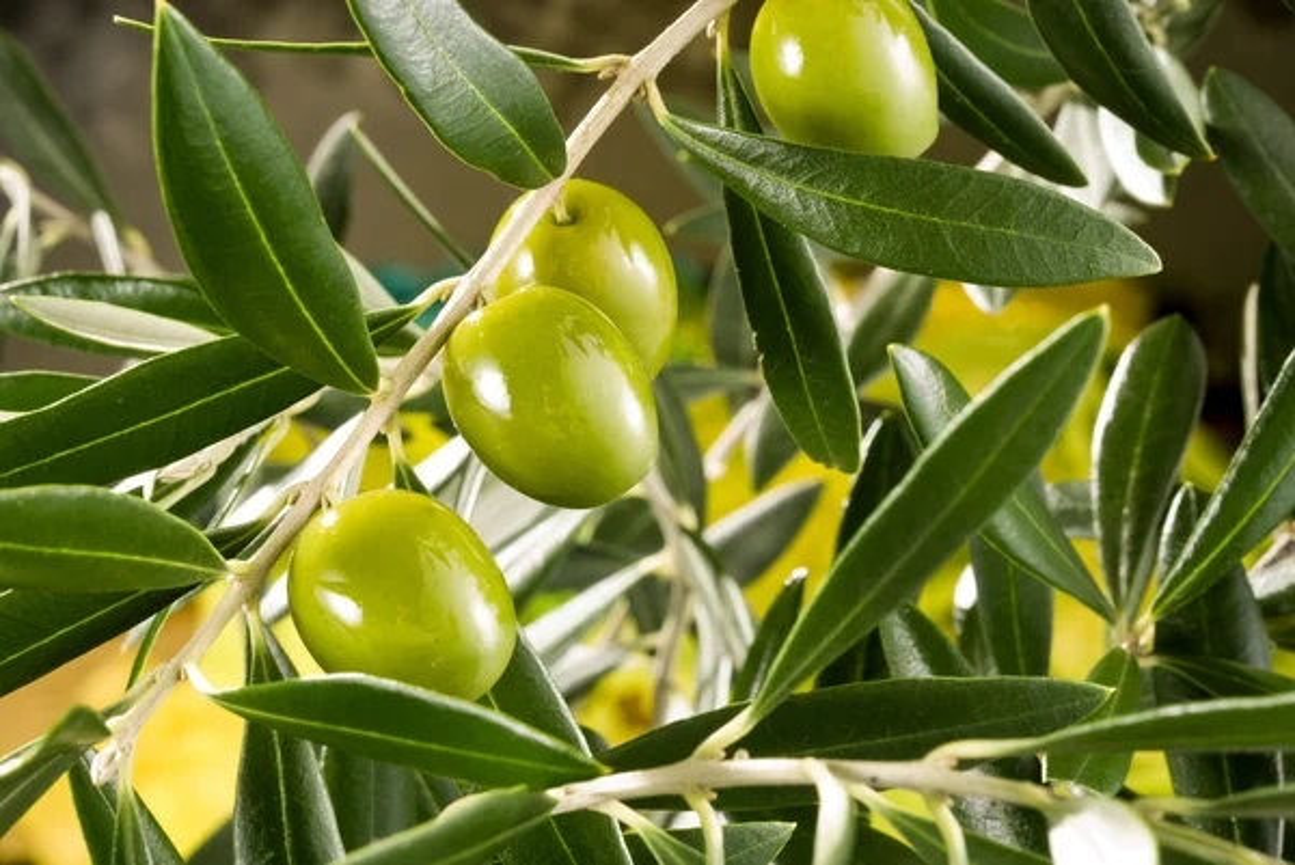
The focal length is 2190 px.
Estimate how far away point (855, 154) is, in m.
0.23
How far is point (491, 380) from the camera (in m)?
0.21
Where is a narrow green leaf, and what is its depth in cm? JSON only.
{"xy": [873, 725], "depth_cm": 22.6}
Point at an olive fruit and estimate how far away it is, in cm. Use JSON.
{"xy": [402, 594], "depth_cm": 20.6}
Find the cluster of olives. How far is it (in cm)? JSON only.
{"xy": [521, 428], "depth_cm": 21.0}
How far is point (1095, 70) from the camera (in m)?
0.25
